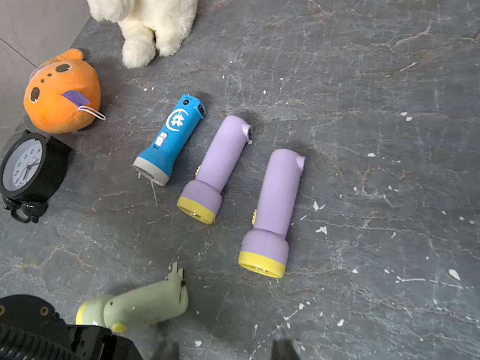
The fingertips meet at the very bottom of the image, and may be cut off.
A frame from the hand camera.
Query: Do I correct left or right to get aligned with the blue flashlight?
Result: For the blue flashlight, it's left.
Query: Could you tell me how far to the left or right the orange stuffed toy is from the fingers? Roughly is fine.
Result: Best guess: 9 in to the left.
Query: How much farther forward along the approach axis is the blue flashlight than the fingertips? Roughly is fine.
Result: Looks like 11 in.
Query: Question for the scene: gripper goes 6.9 in ahead in its facing direction — is the orange stuffed toy still beyond it? Reply YES or NO.
Result: YES
